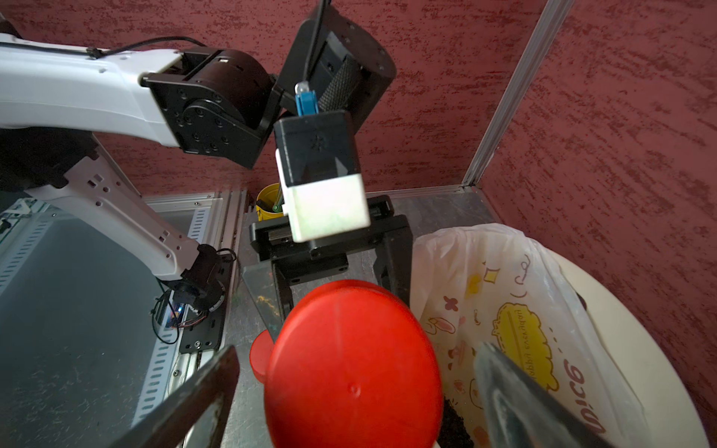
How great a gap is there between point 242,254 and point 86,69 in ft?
1.56

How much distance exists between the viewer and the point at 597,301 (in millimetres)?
274

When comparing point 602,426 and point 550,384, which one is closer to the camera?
point 602,426

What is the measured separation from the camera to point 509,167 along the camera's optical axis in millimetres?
705

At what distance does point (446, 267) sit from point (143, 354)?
0.56 meters

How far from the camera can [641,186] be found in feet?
1.37

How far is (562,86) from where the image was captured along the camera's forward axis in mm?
535

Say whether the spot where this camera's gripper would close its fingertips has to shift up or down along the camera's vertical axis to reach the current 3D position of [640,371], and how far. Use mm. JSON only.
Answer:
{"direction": "down", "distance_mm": 87}

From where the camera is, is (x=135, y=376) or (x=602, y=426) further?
(x=135, y=376)

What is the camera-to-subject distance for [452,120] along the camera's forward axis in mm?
689

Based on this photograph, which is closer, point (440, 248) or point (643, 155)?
point (440, 248)

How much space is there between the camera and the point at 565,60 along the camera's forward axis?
52.4 cm

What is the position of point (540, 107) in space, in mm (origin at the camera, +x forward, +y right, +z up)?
(593, 439, 246)

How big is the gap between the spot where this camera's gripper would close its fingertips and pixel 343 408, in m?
0.01

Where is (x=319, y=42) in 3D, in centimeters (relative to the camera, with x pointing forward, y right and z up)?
(16.1, -2.2, 10.6)

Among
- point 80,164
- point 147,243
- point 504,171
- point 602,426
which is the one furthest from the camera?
point 504,171

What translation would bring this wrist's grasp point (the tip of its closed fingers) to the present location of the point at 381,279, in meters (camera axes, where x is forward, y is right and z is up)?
(0.105, 0.021, 0.006)

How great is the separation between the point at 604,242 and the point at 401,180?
495 mm

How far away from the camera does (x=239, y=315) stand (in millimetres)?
528

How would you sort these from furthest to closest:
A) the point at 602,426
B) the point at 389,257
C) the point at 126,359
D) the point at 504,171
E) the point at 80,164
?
the point at 504,171, the point at 126,359, the point at 80,164, the point at 602,426, the point at 389,257

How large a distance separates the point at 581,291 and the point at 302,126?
0.35 meters

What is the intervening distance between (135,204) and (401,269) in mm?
381

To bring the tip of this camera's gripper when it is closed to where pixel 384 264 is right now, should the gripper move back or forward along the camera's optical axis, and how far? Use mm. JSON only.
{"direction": "forward", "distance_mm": 82}

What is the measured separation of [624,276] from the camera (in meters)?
0.46

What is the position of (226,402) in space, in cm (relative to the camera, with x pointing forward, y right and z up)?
(8.8, -4.5, -6.0)

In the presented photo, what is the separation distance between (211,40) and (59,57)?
0.35 metres

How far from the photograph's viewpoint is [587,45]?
0.48m
